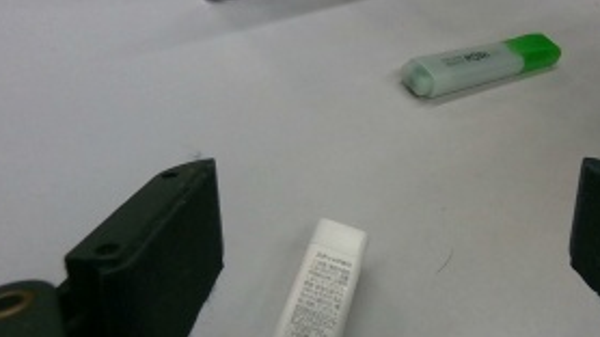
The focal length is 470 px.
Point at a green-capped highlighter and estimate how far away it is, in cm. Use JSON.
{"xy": [439, 74], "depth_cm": 25.3}
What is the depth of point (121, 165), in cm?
18.5
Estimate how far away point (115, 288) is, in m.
0.060
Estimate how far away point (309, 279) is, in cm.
14.9
